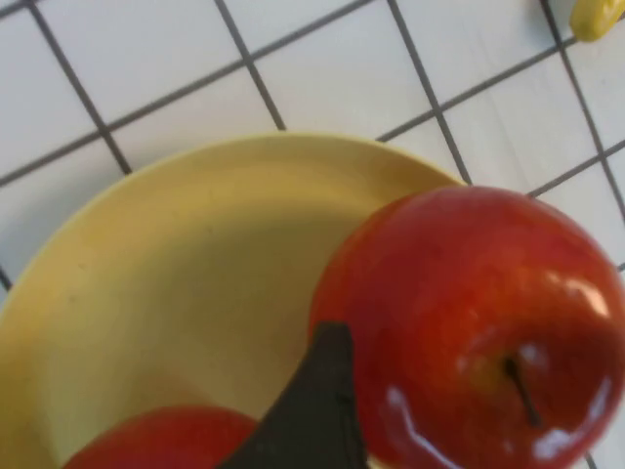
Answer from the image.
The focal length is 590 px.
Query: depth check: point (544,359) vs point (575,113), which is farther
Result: point (575,113)
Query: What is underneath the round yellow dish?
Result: A white surface with dark grid lines
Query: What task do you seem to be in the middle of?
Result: Picking up or placing fruit
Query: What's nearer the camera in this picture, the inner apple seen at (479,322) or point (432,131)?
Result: inner apple seen at (479,322)
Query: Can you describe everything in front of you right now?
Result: I see a round yellow dish on a white surface with a grid of dark lines. A shiny red apple with a dark stem is at the right, and another rounded red object is partly visible at the bottom. A blurry black shape, probably part of my gripper, is between them, and a small piece of something yellow shows in the top right corner.
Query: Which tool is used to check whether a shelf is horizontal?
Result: A spirit level
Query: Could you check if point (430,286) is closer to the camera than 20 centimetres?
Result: Yep.
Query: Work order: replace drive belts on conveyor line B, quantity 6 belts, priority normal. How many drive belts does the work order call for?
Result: 6 belts
